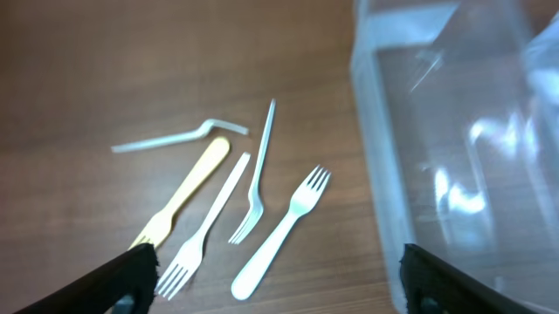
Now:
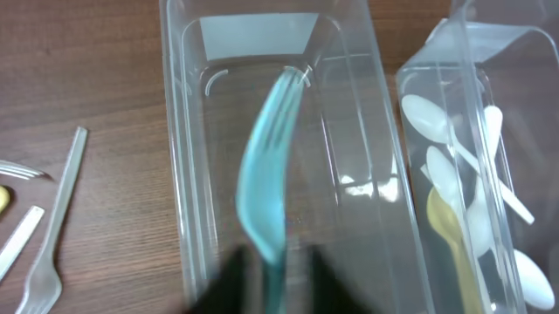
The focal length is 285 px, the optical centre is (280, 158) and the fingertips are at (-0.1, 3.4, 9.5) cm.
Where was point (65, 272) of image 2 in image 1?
[265, 199]
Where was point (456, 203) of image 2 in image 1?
out of view
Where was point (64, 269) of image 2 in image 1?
[265, 198]
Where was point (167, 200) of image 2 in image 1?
[340, 153]
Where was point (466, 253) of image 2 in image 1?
out of view
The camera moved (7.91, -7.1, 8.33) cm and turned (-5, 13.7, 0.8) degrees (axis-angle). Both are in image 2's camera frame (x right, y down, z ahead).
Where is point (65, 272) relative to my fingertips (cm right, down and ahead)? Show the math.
Match in image 1: (265, 199)
Lens distortion: small
Corrected for the turn = (265, 199) rotated by (5, -13.7, -0.8) degrees = (195, 176)
Disparity in x = 195 - 65 = 130 px
Pixels from centre = 195 - 280 = -85 px
Depth = (focal length · move right - pixels from centre · move ahead) / disparity = (285 · 7.91 - (-85) · 8.33) / 130 = (2254.35 - (-708.05)) / 130 = 2962.4 / 130 = 22.8 cm
Right of the camera ≈ -17.5 cm
Down from the camera ≈ 9.3 cm
Offset = (right, down, depth) - fingertips = (-17.5, 9.3, 22.8) - (-0.1, 3.4, 9.5) = (-17.4, 5.9, 13.3) cm
If I closed now, would that point be between the fingertips? no
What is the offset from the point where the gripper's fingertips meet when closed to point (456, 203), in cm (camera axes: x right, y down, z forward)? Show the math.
Match in image 1: out of view, so can't triangulate
Depth by eye ≈ 27.2 cm
Right of the camera ≈ 17.0 cm
Down from the camera ≈ 4.4 cm
Offset = (right, down, depth) - fingertips = (17.0, 4.4, 27.2) - (-0.1, 3.4, 9.5) = (17.1, 1.0, 17.7) cm
If I closed now, would that point be between the fingertips? no
